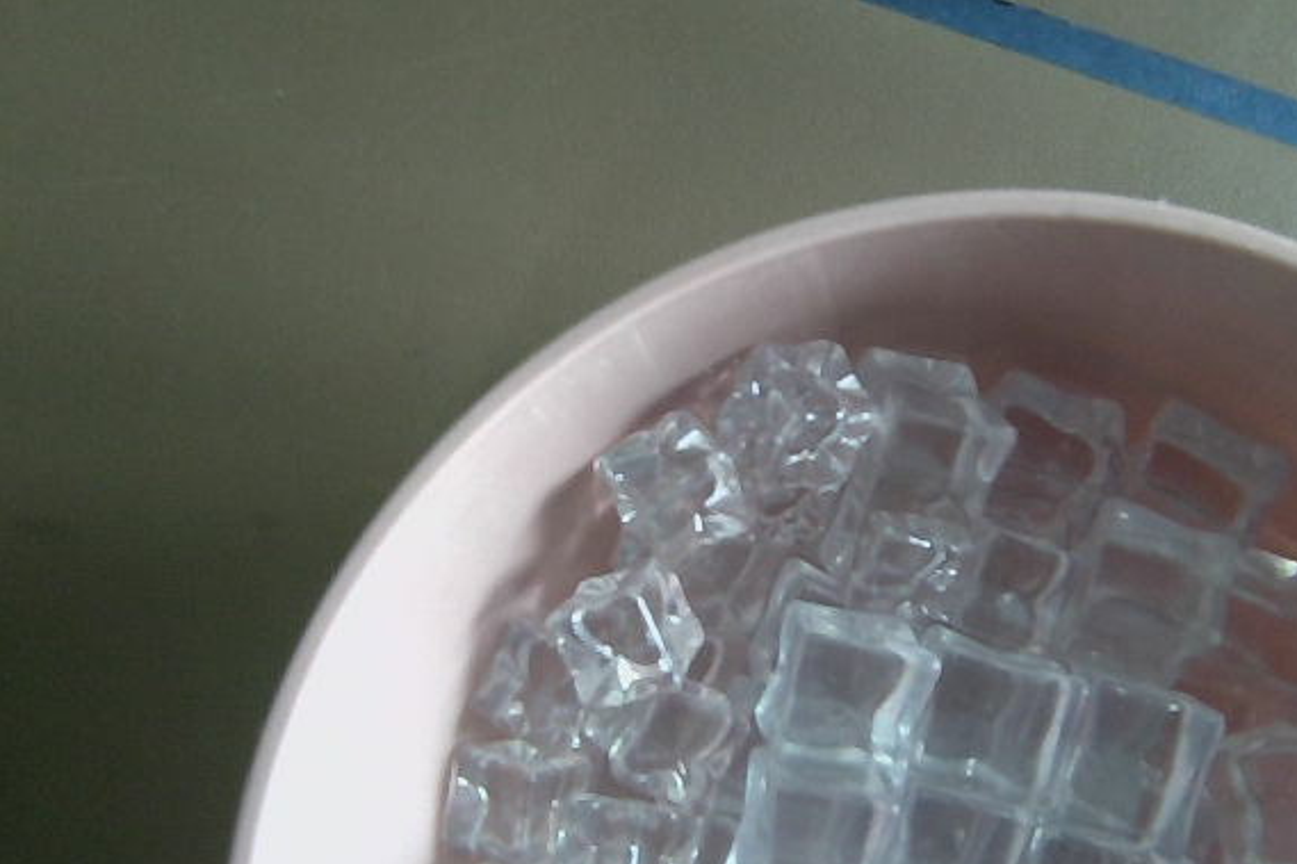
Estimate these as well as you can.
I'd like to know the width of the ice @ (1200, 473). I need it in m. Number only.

0.023

